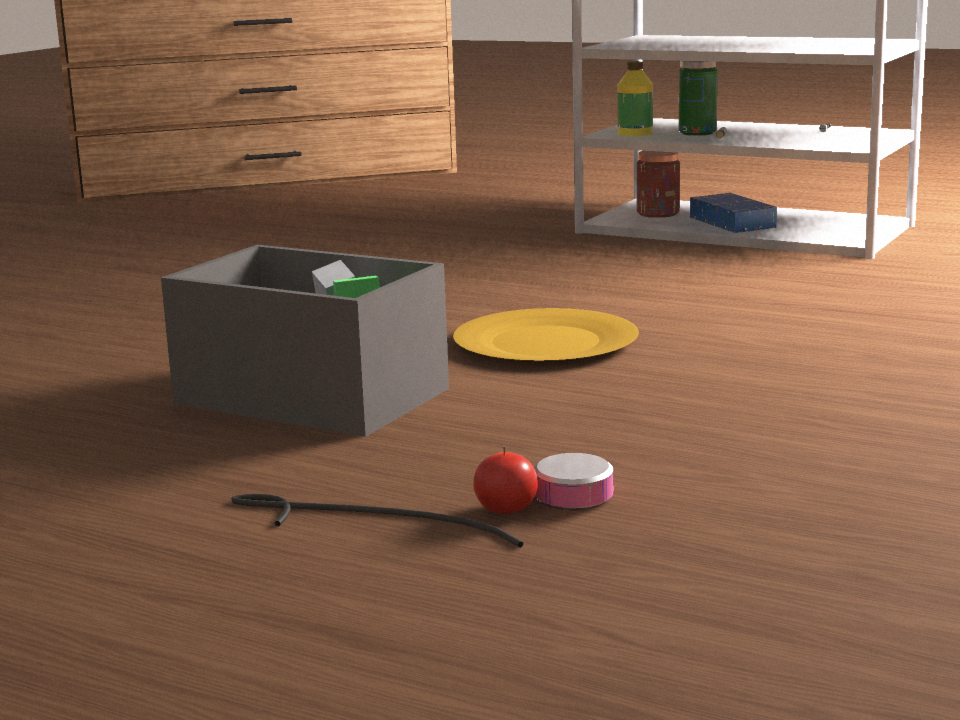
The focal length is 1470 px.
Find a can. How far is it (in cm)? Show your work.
Location: (574, 481)
Endpoints: (537, 481), (612, 481)
Apparent size = 612 - 537 = 75 px
True size ≈ 7.9 cm
Depth = focal length × true size / apparent size = 1470 × 7.9 / 75 = 154.8 cm
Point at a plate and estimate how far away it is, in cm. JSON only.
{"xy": [545, 334], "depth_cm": 216.0}
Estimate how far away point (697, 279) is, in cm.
245.6
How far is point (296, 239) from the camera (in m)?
2.853
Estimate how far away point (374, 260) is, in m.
1.937
